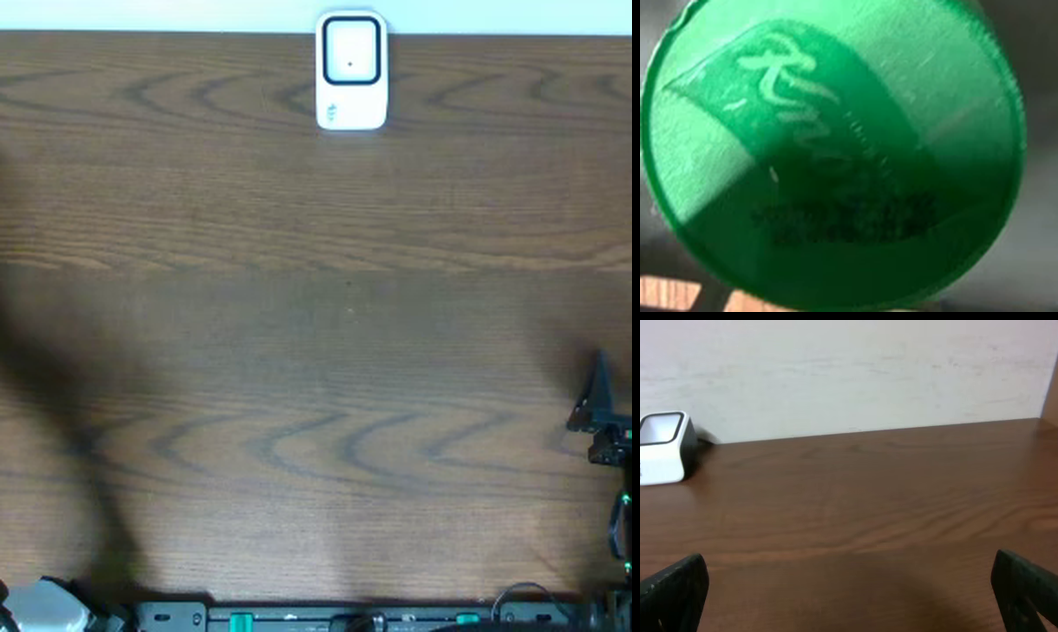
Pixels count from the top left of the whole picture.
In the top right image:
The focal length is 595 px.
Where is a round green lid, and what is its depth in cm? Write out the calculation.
Pixel: (836, 132)
Edge pixels: (660, 211), (1006, 54)
Span in pixels = √((1006 − 660)² + (211 − 54)²) = 380 px
Real span ≈ 6.3 cm
Depth = focal length × real span ÷ span in pixels = 595 × 6.3 ÷ 380 = 9.9 cm
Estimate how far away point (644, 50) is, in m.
0.18
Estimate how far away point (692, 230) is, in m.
0.10
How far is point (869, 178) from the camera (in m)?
0.10
